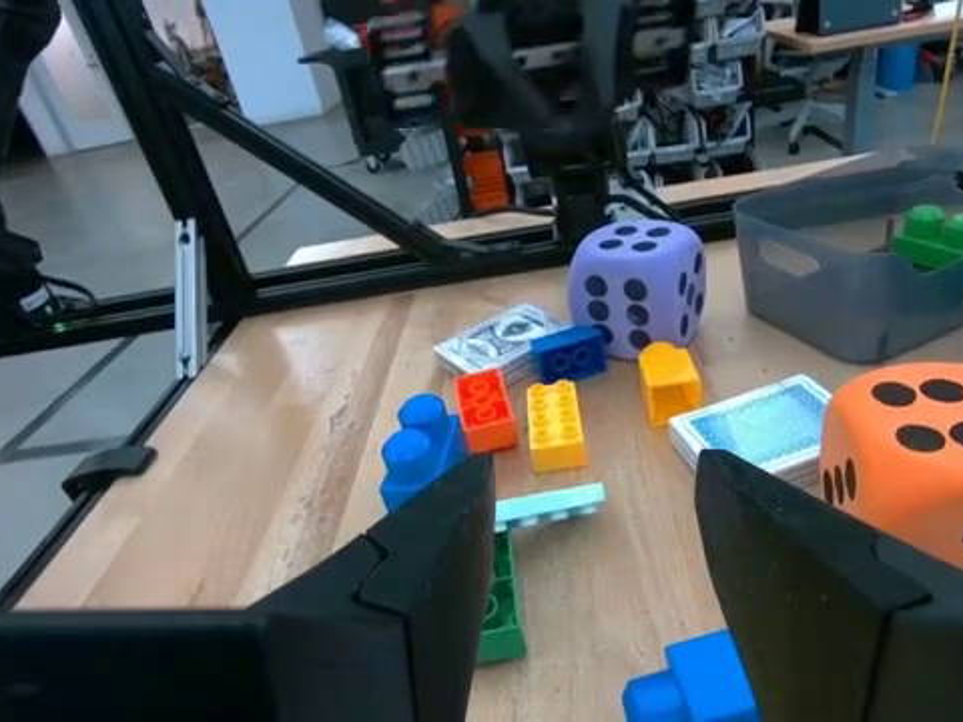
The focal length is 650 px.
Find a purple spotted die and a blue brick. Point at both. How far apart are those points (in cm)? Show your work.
Purple spotted die: at (636, 273), depth ≈ 42.9 cm
Blue brick: at (570, 357), depth ≈ 45.6 cm
Offset in the image plane ≈ 6.9 cm
Depth offset = 45.6 − 42.9 = 2.7 cm
Straight-line distance = √(offset in the image plane² + depth offset²) = √(6.9² + 2.7²) = 7.4 cm
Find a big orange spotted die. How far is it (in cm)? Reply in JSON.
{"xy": [957, 458], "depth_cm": 23.3}
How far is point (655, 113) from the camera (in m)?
2.120
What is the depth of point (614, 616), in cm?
29.4
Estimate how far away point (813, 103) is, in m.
3.542
